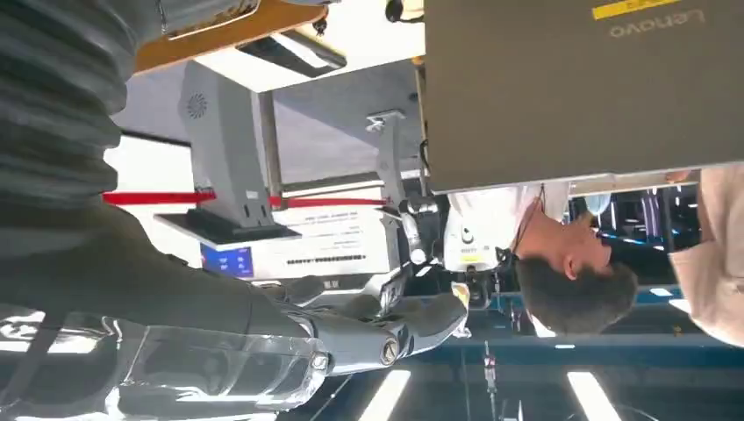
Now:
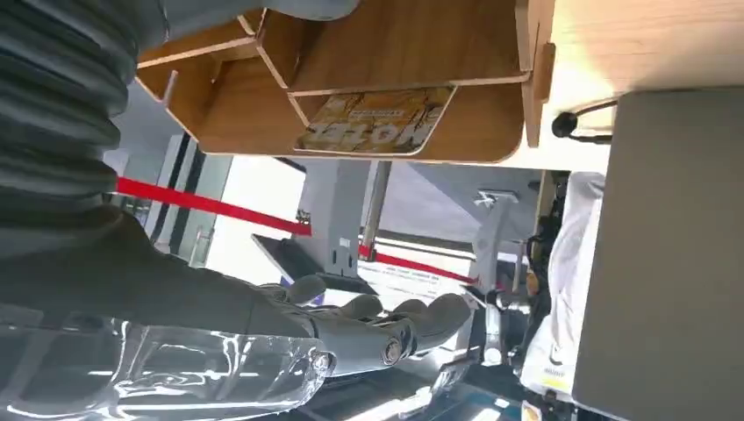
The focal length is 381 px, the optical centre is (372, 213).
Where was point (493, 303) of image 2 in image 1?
[405, 210]
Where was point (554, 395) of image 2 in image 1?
[474, 268]
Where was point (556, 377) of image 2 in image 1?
[471, 253]
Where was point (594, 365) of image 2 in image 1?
[440, 164]
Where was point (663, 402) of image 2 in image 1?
[481, 168]
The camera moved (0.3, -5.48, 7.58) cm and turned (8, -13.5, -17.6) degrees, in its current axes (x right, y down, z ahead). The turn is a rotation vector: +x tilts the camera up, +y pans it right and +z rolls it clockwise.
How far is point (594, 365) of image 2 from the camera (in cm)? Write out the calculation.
Same point in image 1: (440, 164)
Lens distortion: small
Corrected for the turn = (440, 164) rotated by (-8, 13.5, 17.6) degrees = (541, 254)
Disparity in y = 254 - 365 = -111 px
Pixels from centre = 254 - 213 = 41 px
Depth = (focal length · move down - pixels from centre · move ahead) / disparity = (381 · (-5.48) - 41 · 7.58) / (-111) = (-2087.88 - 310.78) / (-111) = -2398.66 / (-111) = 21.6 cm
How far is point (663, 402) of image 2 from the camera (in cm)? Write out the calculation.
Same point in image 1: (481, 168)
Lens distortion: small
Corrected for the turn = (481, 168) rotated by (-8, 13.5, 17.6) degrees = (587, 272)
Disparity in y = 272 - 402 = -130 px
Pixels from centre = 272 - 213 = 59 px
Depth = (focal length · move down - pixels from centre · move ahead) / disparity = (381 · (-5.48) - 59 · 7.58) / (-130) = (-2087.88 - 447.22) / (-130) = -2535.1 / (-130) = 19.5 cm
